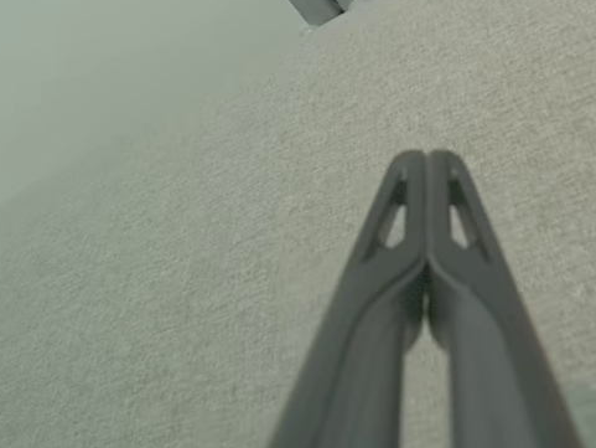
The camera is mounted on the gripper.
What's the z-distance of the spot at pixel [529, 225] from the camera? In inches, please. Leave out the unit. 7.2
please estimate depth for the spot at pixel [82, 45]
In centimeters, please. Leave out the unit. 75.2
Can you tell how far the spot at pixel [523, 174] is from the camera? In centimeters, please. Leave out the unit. 19.6
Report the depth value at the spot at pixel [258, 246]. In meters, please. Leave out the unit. 0.266
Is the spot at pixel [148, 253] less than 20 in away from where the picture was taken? Yes
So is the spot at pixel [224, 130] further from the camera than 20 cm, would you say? Yes
